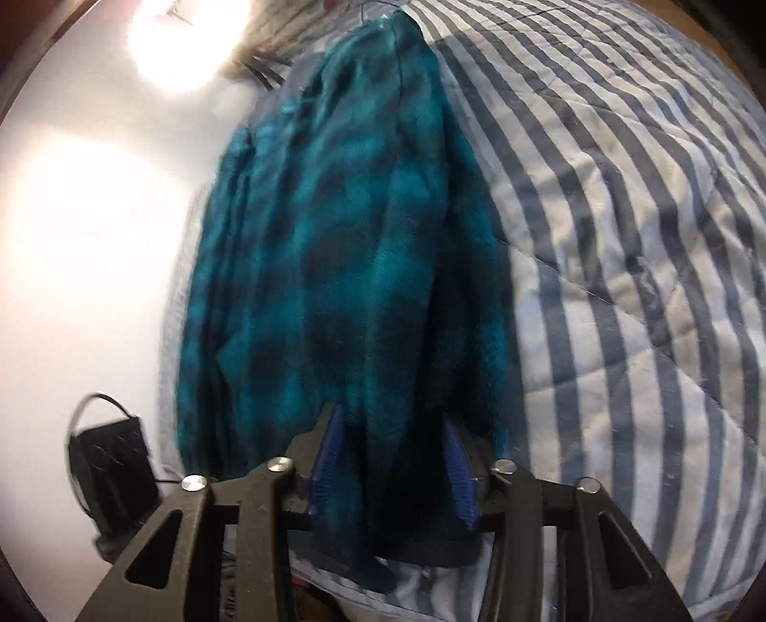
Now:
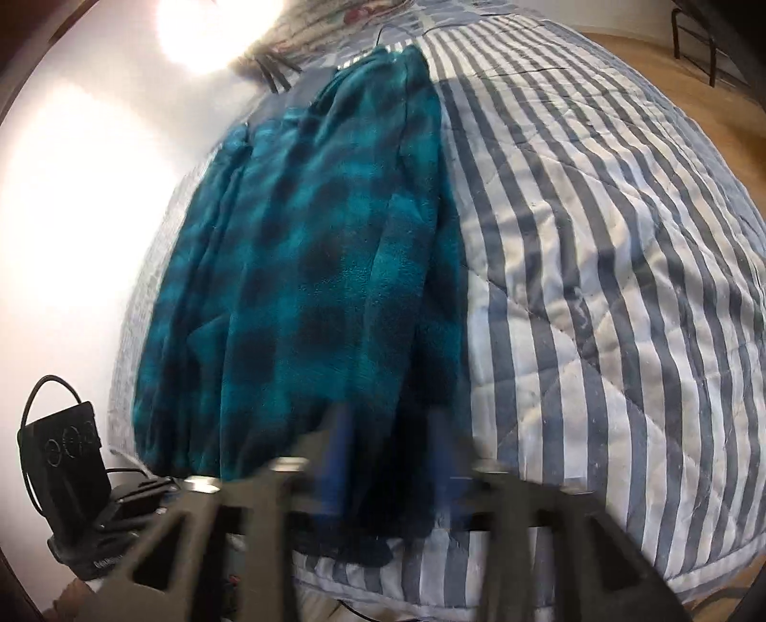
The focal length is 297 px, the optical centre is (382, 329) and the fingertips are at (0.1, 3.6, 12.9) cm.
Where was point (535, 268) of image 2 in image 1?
[589, 236]
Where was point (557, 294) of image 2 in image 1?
[618, 266]
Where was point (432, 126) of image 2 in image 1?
[430, 84]
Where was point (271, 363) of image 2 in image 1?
[284, 372]
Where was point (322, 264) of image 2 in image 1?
[328, 258]
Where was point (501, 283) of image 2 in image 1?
[550, 258]
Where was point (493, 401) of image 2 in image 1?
[553, 407]
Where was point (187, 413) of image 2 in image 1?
[225, 435]
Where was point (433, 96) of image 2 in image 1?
[427, 54]
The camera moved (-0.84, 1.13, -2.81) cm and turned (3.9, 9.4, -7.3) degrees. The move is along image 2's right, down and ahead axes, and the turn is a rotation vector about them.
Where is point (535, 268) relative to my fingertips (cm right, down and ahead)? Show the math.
Match in image 1: (589, 236)
Lens distortion: too large to triangulate
Depth by eye ≈ 15.2 cm
Right of the camera ≈ 8.8 cm
Down from the camera ≈ -3.5 cm
From the fingertips = (right, down, depth) - fingertips = (8.8, -3.5, 15.2) - (0.1, 3.6, 12.9) = (8.7, -7.1, 2.3) cm
Between the fingers? no
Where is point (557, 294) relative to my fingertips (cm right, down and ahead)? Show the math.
Match in image 1: (618, 266)
Lens distortion: significant, but it mostly cancels in the depth
Corrected for the turn = (618, 266) rotated by (-3.9, -9.4, 7.3) degrees = (550, 316)
Shift in y = 316 - 294 = 22 px
Pixels from centre = 316 - 329 = -13 px
Depth = (focal length · move down - pixels from centre · move ahead) / shift = (297 · 1.13 - (-13) · (-2.81)) / 22 = (335.61 - 36.53) / 22 = 299.08 / 22 = 13.6 cm
Right of the camera ≈ 9.2 cm
Down from the camera ≈ -1.9 cm
From the fingertips = (right, down, depth) - fingertips = (9.2, -1.9, 13.6) - (0.1, 3.6, 12.9) = (9.1, -5.5, 0.7) cm
Between the fingers? no
